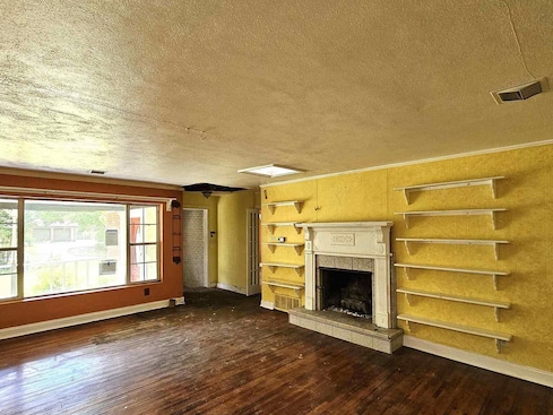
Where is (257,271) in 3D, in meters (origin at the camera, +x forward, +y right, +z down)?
(7.51, -0.48, 1.60)

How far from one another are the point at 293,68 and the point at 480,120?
1772 millimetres

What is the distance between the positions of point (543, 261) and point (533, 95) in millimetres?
1947

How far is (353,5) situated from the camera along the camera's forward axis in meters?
1.25

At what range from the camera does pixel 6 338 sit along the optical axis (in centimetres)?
423

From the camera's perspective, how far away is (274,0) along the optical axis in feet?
3.99

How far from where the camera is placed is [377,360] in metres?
3.62

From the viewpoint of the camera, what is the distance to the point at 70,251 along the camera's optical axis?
5.12 m

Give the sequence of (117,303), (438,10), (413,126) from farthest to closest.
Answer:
(117,303) → (413,126) → (438,10)

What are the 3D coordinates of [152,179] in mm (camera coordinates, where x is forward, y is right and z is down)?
(5456, -2213, -487)

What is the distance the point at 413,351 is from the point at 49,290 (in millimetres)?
5479

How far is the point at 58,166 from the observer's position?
14.1ft

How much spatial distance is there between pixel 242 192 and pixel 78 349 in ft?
15.6

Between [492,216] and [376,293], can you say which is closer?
[492,216]

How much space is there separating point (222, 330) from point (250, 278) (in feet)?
8.93

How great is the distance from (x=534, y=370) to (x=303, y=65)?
3728mm

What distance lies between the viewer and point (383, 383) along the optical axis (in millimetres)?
3070

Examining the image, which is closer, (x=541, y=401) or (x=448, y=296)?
(x=541, y=401)

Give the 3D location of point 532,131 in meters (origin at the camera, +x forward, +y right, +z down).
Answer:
(2.90, 2.30, -0.67)

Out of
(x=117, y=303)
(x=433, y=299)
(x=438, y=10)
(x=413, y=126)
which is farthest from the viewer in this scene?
(x=117, y=303)

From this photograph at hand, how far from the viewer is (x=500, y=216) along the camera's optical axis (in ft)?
11.2

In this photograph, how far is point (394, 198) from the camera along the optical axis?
431 cm
